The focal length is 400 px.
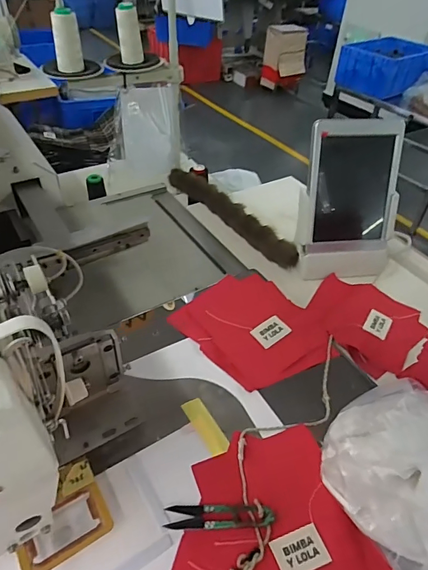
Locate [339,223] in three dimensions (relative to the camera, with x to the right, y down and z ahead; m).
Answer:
(0.204, -0.100, 0.657)

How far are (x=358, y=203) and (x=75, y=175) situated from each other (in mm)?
798

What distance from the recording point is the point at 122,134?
96.5 cm

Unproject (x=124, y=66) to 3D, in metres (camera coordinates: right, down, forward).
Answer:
(-0.191, -0.469, 0.866)

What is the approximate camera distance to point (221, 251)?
0.721 meters

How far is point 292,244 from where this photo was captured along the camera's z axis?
2.298 feet

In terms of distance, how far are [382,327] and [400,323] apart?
3.4 centimetres

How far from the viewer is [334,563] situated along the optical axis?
0.379 meters

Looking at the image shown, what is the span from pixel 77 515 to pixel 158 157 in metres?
0.824

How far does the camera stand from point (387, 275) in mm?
730

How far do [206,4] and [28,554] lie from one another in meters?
0.942

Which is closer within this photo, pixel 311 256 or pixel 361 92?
pixel 311 256

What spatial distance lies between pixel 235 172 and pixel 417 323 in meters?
0.892

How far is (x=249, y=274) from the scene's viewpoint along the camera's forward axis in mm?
665

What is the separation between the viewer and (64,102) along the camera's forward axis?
1.661 metres

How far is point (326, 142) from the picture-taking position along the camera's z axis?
23.92 inches

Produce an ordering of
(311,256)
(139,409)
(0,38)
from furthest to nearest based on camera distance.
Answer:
1. (0,38)
2. (311,256)
3. (139,409)

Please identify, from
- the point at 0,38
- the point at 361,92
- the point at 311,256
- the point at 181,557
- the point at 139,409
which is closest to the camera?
the point at 181,557

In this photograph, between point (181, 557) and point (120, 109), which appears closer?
point (181, 557)

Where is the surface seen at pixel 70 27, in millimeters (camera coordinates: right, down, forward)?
(-278, -502, 786)

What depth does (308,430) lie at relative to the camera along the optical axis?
464mm

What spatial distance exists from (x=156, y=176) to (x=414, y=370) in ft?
2.484

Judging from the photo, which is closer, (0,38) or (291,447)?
(291,447)
